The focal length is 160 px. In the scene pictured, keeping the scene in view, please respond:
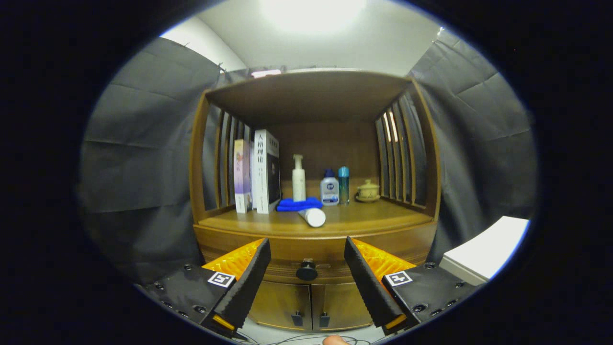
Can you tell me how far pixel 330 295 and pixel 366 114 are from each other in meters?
0.647

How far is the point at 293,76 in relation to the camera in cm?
29.1

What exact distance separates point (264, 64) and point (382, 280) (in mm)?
1996

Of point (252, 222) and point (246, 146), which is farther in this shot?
point (246, 146)

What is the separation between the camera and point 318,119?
57.5 cm

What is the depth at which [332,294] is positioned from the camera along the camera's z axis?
242mm

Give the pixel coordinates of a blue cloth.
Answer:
(297, 204)

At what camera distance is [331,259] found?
0.248 metres

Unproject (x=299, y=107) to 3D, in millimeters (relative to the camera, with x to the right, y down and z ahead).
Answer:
(-39, -267, 464)

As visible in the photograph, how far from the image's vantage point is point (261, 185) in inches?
16.29

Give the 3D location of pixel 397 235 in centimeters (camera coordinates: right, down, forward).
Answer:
(15.8, 11.9, 23.9)

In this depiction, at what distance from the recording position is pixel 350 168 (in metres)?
0.596

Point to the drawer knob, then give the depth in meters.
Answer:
(306, 271), 0.218 meters

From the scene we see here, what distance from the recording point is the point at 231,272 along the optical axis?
0.077 m

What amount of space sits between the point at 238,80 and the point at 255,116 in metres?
1.124

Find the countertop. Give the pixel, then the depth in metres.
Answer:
(383, 218), 0.319 metres

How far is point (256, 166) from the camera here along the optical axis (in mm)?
414

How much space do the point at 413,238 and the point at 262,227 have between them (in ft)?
0.998

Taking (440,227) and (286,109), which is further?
(440,227)

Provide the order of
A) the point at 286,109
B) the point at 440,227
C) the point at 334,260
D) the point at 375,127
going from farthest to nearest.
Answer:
the point at 440,227 → the point at 375,127 → the point at 286,109 → the point at 334,260

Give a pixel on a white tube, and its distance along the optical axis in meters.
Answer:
(312,217), 0.290 meters
